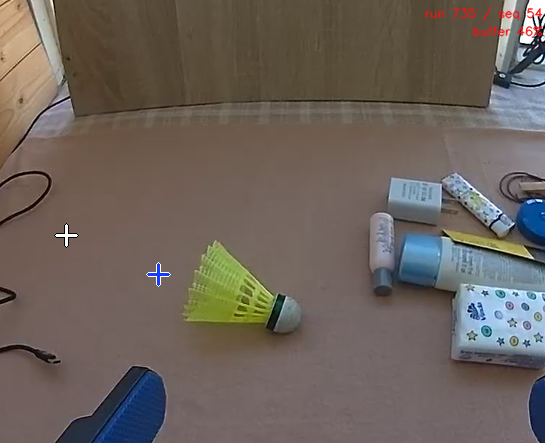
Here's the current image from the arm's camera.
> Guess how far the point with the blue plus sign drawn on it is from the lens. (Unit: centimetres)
36.6 cm
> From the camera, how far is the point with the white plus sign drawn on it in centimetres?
41.0 cm
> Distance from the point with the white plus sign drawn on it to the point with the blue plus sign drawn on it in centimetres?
12.3 cm
